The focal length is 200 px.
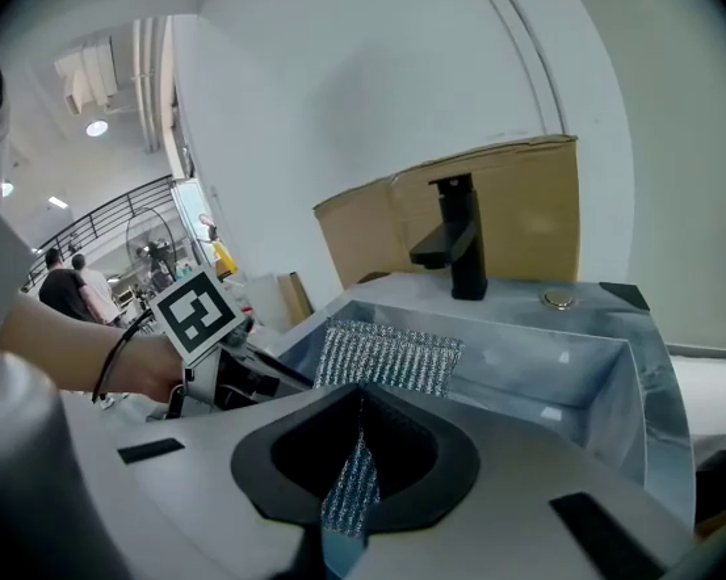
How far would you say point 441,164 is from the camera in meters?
0.28

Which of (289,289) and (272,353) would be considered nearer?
(272,353)

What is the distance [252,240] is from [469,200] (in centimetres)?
115.9

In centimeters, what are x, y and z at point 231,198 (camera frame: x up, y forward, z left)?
(54.5, 101.7, 79.9)

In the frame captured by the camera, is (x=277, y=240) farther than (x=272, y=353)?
Yes

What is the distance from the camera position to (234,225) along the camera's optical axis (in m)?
1.17

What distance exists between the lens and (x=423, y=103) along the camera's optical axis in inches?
10.12

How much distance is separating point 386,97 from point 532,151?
0.28 m

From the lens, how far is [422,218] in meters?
0.35

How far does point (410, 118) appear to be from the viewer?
287 millimetres

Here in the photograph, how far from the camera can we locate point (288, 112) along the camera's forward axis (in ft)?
1.45

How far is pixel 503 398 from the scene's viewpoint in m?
0.23

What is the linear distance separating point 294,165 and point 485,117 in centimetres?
52.9

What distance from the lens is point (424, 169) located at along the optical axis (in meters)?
0.30

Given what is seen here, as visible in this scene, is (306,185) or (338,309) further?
(306,185)

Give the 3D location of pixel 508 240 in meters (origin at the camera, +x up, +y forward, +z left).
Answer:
(0.075, 0.259, -0.225)

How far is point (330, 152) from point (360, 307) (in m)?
0.39
